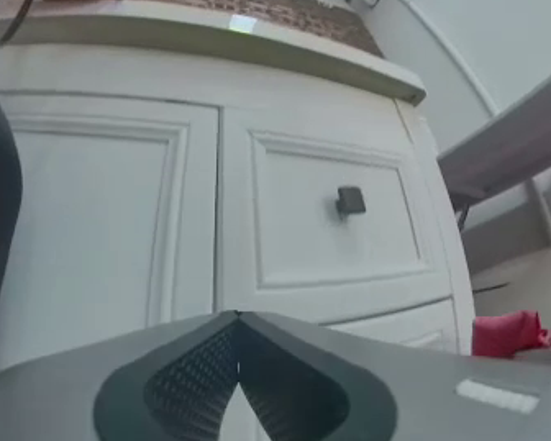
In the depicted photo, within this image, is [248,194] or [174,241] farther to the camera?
[248,194]

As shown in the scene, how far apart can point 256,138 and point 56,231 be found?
21.3 centimetres

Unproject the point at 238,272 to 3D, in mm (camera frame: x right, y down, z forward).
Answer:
(-31, 45, 207)

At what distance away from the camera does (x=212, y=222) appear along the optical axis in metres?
0.212

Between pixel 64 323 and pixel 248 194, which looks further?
pixel 248 194

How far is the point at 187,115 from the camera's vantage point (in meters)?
0.234

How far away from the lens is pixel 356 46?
1441mm

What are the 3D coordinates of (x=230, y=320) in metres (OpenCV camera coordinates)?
(-0.018, 0.042, 0.100)

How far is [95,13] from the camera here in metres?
0.187

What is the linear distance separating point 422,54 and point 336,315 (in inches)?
69.84

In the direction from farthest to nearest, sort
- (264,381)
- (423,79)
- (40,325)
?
(423,79) > (40,325) > (264,381)

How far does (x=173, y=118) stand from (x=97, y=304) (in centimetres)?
18.9

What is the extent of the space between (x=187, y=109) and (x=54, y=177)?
151 millimetres

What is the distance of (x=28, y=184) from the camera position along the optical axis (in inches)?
6.22

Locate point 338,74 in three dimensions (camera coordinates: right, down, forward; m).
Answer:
(0.100, -0.215, 0.333)

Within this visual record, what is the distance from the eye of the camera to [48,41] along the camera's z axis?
0.625ft

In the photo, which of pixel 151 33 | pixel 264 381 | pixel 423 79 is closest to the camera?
pixel 264 381

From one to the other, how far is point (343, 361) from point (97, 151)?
0.811ft

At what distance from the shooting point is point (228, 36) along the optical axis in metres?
0.257

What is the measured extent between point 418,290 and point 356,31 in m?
2.016

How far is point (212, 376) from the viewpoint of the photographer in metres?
0.089

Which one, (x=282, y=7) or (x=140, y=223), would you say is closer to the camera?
(x=140, y=223)

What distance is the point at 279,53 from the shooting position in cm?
29.0
